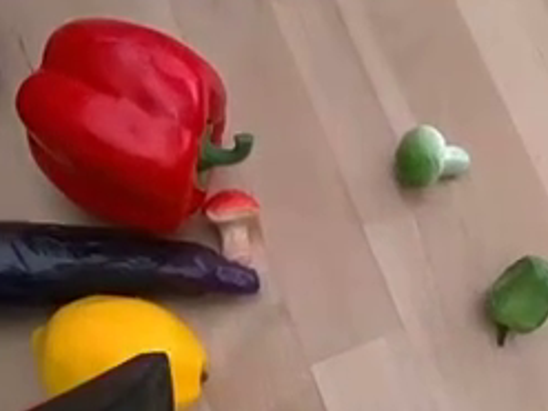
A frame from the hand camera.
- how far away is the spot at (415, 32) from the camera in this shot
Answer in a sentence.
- The depth is 38.0 cm.
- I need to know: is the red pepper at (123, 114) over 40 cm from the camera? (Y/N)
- N
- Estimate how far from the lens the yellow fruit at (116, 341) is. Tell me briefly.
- Depth: 28.3 cm.
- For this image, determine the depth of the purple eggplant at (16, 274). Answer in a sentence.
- The camera is 30.1 cm from the purple eggplant at (16, 274).
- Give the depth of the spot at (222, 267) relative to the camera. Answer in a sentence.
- It's 31.8 cm away.
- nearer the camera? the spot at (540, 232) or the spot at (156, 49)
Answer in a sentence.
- That would be the spot at (156, 49).
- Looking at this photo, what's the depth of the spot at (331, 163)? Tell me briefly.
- Roughly 35.6 cm from the viewpoint.
